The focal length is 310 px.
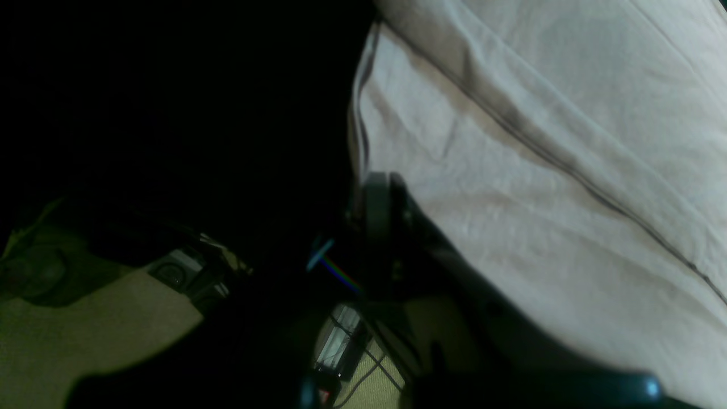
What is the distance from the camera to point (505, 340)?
0.055 m
